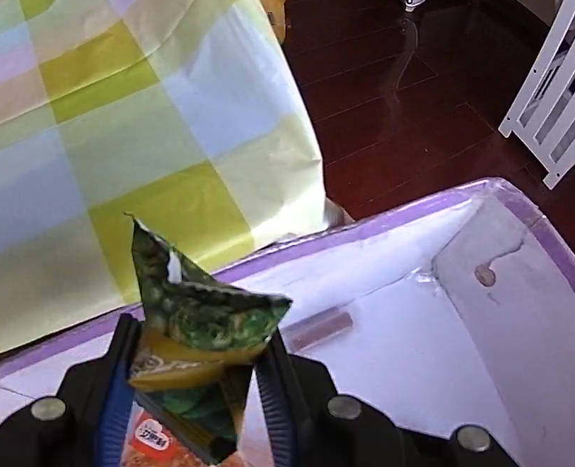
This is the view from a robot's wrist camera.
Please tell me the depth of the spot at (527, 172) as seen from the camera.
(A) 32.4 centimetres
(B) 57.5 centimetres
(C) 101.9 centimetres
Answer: (C) 101.9 centimetres
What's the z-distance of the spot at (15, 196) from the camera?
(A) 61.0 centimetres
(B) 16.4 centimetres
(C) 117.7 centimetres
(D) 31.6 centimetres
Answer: (B) 16.4 centimetres
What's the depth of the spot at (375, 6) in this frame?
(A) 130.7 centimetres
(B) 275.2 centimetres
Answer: (A) 130.7 centimetres
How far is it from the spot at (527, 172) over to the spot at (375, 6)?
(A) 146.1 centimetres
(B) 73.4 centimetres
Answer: (B) 73.4 centimetres
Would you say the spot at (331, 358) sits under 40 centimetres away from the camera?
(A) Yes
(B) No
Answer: (A) Yes
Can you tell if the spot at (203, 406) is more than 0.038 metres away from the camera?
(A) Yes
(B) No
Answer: (A) Yes
